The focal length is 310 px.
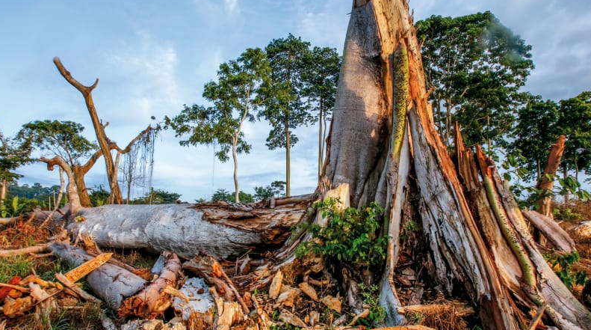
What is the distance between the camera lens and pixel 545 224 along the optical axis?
4324 mm

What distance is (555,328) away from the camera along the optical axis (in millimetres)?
2831

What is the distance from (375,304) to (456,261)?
997 mm

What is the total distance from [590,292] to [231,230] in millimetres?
4709

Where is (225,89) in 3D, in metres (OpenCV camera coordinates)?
(-4.14, -4.55, 18.60)

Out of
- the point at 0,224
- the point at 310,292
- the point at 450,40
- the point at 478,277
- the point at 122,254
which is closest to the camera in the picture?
the point at 478,277

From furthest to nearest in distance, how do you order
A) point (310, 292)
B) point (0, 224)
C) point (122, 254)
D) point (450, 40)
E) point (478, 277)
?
point (450, 40)
point (0, 224)
point (122, 254)
point (310, 292)
point (478, 277)

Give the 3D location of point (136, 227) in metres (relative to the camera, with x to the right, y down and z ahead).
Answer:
(-3.08, 1.19, 6.26)

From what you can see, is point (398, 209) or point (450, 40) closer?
point (398, 209)

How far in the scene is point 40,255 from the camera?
587 centimetres

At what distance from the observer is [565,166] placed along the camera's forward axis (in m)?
21.1

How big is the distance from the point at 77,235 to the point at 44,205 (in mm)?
6777

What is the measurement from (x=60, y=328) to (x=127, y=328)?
4.84 feet

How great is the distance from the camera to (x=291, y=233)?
15.3 feet

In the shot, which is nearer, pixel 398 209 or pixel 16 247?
pixel 398 209

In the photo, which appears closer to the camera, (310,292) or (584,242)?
(310,292)

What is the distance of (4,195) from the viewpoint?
15.1m

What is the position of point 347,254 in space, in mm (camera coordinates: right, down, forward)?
(604, 1013, 3594)

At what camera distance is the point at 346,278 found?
12.2 ft

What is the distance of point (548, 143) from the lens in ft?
60.7

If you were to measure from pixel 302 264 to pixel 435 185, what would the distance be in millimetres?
1887

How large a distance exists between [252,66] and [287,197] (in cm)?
1492

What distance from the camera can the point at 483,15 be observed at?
17808 mm
